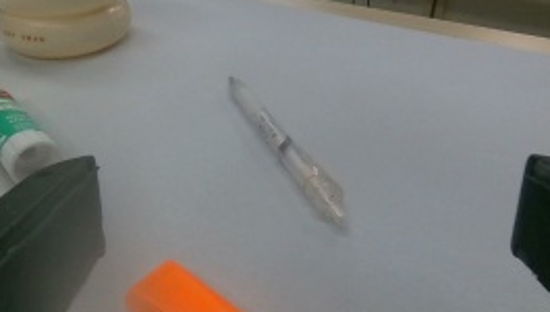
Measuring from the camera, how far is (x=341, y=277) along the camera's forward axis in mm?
183

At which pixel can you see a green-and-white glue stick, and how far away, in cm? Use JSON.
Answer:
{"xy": [7, 123], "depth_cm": 22.2}

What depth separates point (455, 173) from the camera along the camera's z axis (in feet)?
0.78

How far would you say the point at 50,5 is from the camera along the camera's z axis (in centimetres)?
30.9

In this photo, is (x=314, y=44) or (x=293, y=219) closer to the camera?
(x=293, y=219)

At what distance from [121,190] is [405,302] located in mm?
140

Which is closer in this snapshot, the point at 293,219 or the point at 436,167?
the point at 293,219

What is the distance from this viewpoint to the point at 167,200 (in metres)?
0.22

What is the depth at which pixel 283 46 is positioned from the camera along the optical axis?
362 mm

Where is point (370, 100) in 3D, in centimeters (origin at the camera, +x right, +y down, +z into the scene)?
(6.3, -3.6, 29.6)

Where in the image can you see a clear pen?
[287, 150]

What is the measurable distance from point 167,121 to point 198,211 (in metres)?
0.08

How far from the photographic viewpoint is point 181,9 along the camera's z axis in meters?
0.43

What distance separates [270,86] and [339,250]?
5.83 inches

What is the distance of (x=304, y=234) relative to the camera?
202 millimetres

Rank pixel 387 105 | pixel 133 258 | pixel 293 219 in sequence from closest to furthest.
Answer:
pixel 133 258
pixel 293 219
pixel 387 105

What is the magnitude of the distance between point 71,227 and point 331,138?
197 mm

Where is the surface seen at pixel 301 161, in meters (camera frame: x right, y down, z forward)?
(0.014, 0.002, 0.228)

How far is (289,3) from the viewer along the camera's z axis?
0.52m
